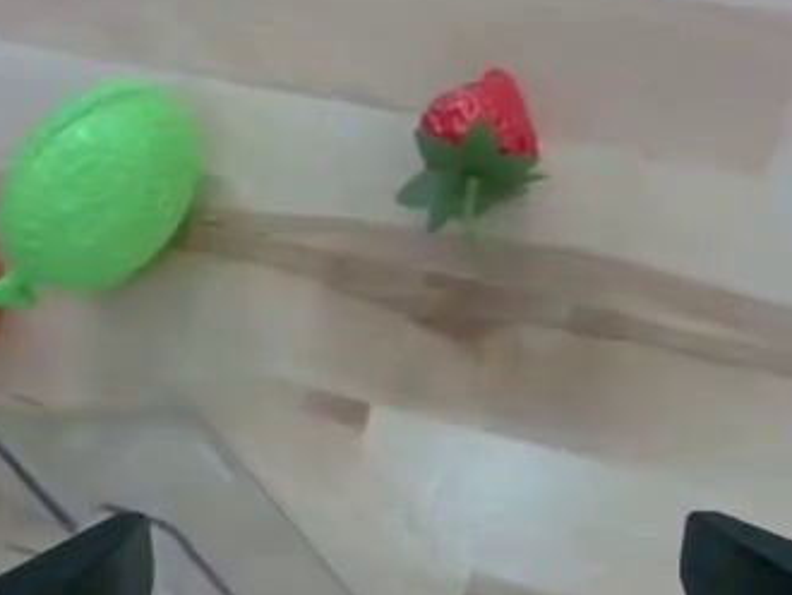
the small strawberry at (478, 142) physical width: 1.4 in
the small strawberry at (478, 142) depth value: 7.9 in
